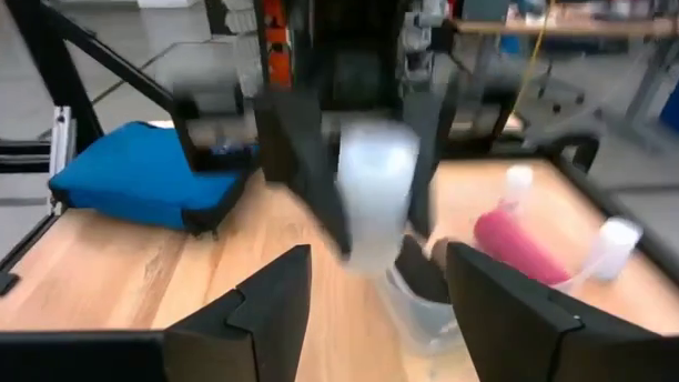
Query: What is the depth value of point 132,136? Use inches. Round it.
Result: 20 in
Query: Quick one: point 416,267 or point 67,203, which is farther out from the camera?
Result: point 67,203
Query: what is distance between point 416,267 and point 223,197
Use inches. Round it.
Result: 9 in
